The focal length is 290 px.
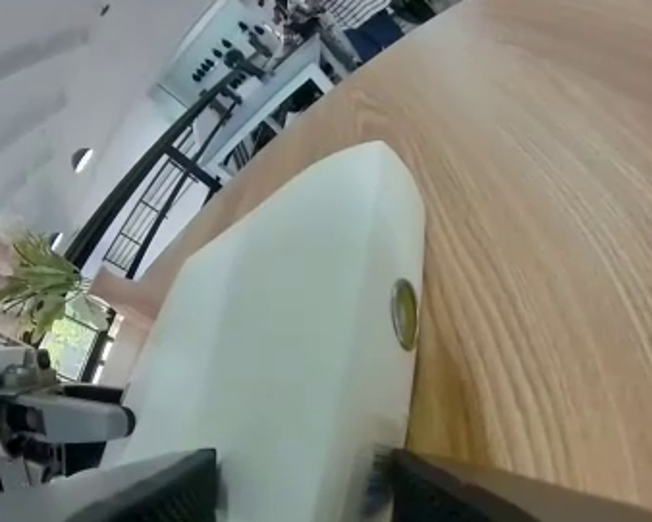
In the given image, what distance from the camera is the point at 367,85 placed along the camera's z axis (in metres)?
0.426

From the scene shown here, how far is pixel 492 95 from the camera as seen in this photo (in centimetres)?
22.1

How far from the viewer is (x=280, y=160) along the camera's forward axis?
47.8cm

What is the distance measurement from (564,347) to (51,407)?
0.986ft

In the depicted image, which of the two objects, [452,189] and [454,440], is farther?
[452,189]

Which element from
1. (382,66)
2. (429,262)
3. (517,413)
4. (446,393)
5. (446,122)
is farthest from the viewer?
(382,66)

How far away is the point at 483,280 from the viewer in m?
0.141

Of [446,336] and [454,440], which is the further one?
[446,336]

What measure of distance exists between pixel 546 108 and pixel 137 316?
0.467 metres

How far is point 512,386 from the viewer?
0.338 feet

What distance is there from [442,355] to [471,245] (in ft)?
0.214

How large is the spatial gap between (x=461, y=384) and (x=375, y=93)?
39.3 cm

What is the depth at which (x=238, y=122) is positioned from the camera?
62.44 inches

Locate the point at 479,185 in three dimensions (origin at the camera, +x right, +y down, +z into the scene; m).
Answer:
(0.097, -0.050, 0.178)

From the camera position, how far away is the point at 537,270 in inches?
4.90

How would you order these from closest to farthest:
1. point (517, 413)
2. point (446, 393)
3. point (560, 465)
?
1. point (560, 465)
2. point (517, 413)
3. point (446, 393)

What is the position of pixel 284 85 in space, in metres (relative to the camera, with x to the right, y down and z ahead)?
(-0.180, -0.822, 1.284)

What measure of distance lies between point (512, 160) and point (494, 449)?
167mm

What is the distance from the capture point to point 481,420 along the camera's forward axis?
0.336ft

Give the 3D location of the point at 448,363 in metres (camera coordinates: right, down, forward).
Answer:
(0.059, 0.047, 0.127)

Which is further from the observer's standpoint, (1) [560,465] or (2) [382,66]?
(2) [382,66]

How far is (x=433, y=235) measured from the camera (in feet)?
0.592

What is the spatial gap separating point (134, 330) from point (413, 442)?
659mm
